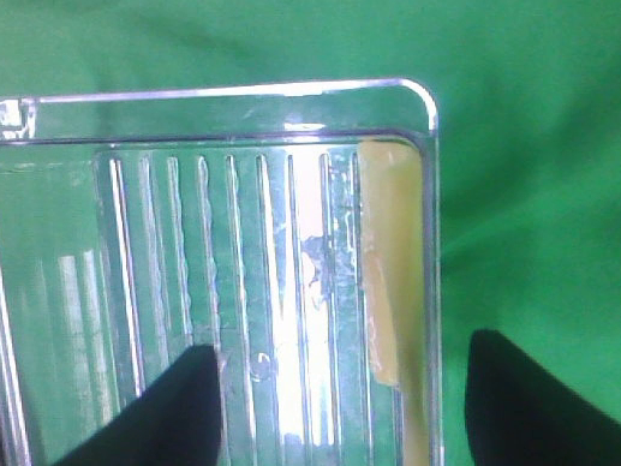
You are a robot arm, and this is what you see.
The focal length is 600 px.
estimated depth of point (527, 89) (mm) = 183
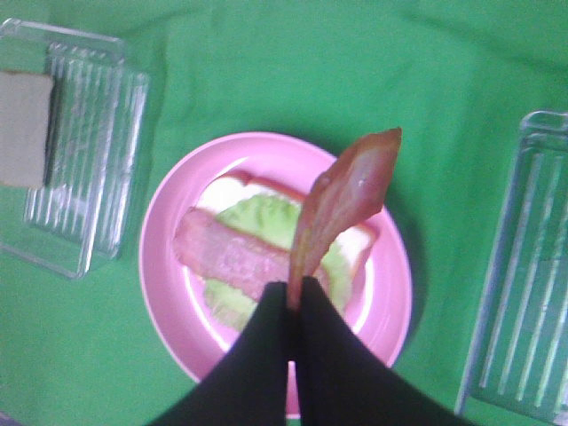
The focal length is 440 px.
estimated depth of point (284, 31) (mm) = 336
